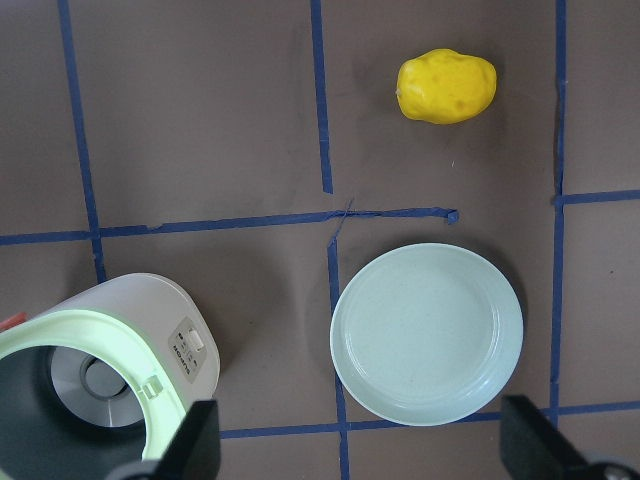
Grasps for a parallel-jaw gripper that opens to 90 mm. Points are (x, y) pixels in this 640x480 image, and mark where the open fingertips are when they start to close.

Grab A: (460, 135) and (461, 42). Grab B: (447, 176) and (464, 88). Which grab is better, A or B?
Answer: A

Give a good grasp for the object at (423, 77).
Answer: [[440, 135], [447, 40]]

